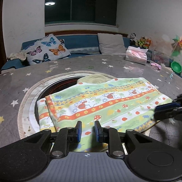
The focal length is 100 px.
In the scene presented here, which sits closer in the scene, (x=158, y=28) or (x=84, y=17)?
(x=158, y=28)

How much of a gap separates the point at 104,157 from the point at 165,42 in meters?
2.38

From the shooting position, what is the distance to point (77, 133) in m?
0.11

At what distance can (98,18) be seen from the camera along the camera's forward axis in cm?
242.6

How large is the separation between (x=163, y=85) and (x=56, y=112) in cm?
38.8

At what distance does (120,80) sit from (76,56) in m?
1.47

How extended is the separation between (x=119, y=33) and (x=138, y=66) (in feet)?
8.41

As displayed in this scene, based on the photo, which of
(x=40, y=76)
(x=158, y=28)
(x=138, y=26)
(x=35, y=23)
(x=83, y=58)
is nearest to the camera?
(x=40, y=76)

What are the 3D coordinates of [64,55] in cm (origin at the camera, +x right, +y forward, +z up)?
(-38.4, 142.5, 51.8)

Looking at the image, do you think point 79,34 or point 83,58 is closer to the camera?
point 83,58

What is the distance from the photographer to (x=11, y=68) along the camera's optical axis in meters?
0.87

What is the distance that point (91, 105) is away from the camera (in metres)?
0.20

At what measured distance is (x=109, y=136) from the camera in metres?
0.09

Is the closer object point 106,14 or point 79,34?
point 79,34

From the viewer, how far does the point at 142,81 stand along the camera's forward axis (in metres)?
0.30

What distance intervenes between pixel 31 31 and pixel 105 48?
4.629 feet

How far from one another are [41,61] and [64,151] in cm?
139.6

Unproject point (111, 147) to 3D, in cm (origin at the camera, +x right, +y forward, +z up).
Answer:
(1.5, 6.5, -4.0)

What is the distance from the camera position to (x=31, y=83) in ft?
0.99

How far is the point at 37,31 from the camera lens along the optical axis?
1451 millimetres

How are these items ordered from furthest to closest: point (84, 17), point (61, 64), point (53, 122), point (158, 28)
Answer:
1. point (84, 17)
2. point (158, 28)
3. point (61, 64)
4. point (53, 122)

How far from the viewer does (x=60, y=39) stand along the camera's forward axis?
5.204 feet

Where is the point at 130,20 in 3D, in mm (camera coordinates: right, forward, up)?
(1058, 2177, 1890)
